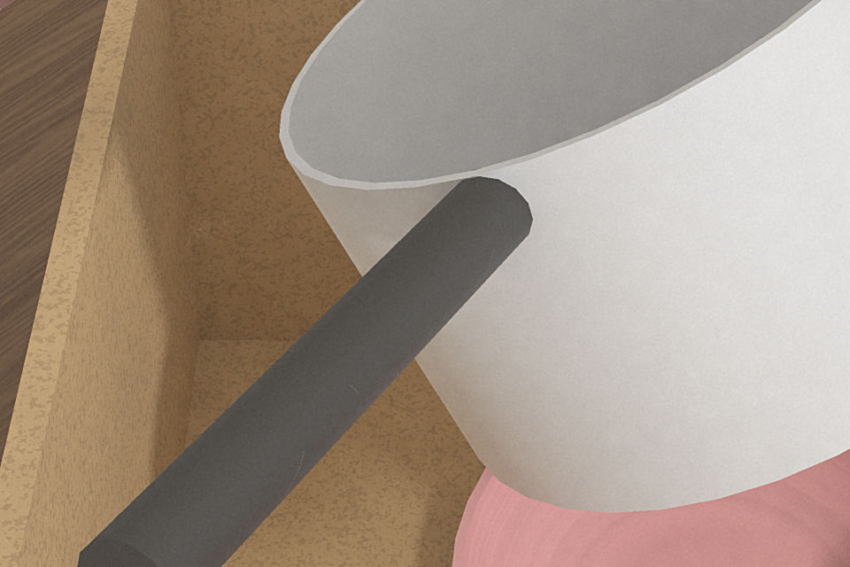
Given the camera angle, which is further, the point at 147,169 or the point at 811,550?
the point at 147,169

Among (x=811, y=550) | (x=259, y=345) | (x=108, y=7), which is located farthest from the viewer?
(x=259, y=345)

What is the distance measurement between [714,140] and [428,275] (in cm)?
8.2

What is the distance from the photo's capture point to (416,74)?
0.70m

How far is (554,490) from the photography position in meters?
0.62

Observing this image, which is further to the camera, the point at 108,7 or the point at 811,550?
the point at 108,7

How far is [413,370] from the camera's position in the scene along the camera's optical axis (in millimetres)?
935

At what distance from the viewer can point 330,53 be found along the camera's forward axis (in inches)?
26.61

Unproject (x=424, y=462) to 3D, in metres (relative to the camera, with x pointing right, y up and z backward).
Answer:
(0.000, -0.072, -0.893)

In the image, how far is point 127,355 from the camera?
0.74 metres

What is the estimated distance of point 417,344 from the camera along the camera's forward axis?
19.64 inches

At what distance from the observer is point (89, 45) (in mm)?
1131

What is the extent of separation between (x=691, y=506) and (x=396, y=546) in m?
0.20

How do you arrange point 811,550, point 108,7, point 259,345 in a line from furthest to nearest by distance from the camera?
1. point 259,345
2. point 108,7
3. point 811,550

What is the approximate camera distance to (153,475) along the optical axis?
0.81m

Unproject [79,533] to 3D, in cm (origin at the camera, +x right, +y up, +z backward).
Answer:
(-10.2, -7.3, -64.8)

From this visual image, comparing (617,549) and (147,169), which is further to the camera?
(147,169)

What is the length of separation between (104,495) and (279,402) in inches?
9.89

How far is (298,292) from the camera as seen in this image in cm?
93.3

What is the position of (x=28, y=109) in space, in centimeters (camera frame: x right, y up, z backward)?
(-19.6, 8.6, -108.8)

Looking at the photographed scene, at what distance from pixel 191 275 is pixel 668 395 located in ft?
1.26

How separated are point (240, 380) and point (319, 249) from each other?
0.217ft

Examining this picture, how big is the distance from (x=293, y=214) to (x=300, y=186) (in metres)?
0.01
